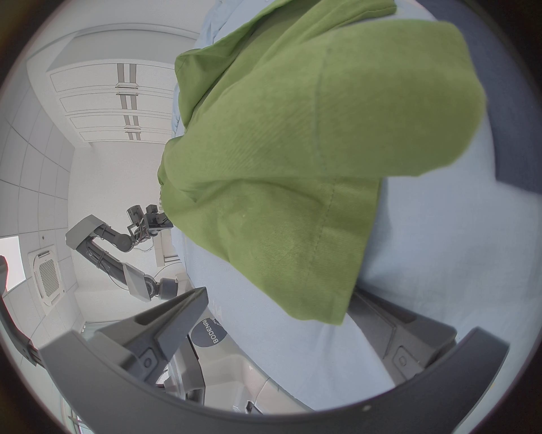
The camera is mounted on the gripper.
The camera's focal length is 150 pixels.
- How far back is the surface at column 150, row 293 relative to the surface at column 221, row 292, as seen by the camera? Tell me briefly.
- Estimated 16.1 centimeters.
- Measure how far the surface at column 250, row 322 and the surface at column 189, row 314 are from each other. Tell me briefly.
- ~11.3 centimeters
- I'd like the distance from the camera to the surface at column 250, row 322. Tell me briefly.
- Maybe 15.0 centimeters.
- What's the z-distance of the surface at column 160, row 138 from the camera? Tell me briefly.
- About 171.8 centimeters from the camera.
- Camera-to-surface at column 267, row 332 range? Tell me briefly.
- It's about 12.6 centimeters away.
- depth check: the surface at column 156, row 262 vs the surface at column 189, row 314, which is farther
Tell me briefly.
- The surface at column 156, row 262 is farther.
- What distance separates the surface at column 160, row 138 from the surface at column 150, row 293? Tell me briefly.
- They're about 233.1 centimeters apart.
